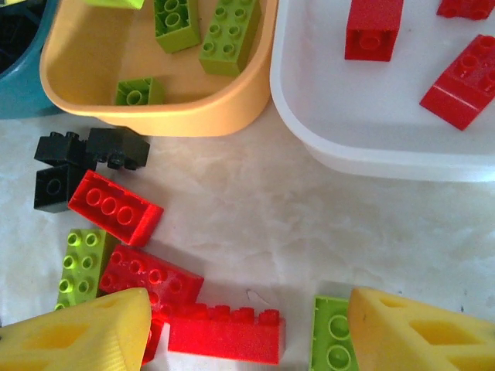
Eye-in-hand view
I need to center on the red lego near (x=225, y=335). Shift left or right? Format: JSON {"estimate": "left"}
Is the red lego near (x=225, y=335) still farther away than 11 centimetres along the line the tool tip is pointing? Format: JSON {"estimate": false}
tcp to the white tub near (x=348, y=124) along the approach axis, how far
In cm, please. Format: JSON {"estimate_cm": 13.9}
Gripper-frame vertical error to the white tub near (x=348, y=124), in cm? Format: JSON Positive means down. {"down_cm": -2.1}
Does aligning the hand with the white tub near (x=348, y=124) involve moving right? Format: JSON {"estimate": true}
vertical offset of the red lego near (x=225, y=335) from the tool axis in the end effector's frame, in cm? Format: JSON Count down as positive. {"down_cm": 7.2}
